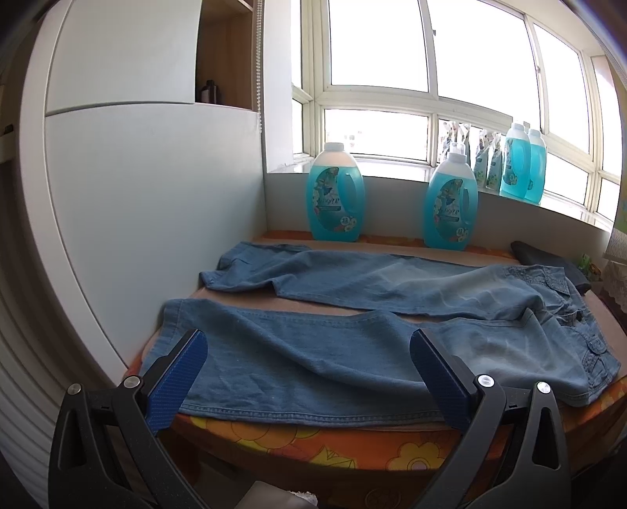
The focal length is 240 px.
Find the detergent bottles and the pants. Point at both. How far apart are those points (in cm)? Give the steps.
Detergent bottles: at (335, 196), depth ≈ 60.9 cm
Pants: at (356, 342), depth ≈ 31.7 cm
Gap in the image plane ≈ 28.0 cm
Depth gap = 60.9 - 31.7 = 29.2 cm
Distance = sqrt(gap in the image plane^2 + depth gap^2) = sqrt(28.0^2 + 29.2^2) = 40.5 cm
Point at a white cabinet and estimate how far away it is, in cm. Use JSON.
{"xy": [157, 196], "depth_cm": 32.7}
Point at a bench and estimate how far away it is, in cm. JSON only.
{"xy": [314, 439], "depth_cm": 19.6}
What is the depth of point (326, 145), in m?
0.593
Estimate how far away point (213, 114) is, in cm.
42.0
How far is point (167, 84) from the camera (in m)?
0.271
